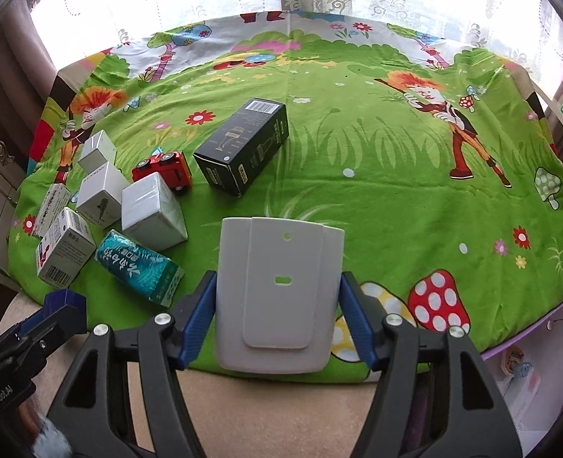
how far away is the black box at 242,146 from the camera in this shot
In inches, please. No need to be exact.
6
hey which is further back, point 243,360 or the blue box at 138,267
blue box at 138,267
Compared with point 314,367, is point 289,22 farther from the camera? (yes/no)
Yes
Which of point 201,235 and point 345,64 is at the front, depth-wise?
point 201,235
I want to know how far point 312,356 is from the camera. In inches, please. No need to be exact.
4
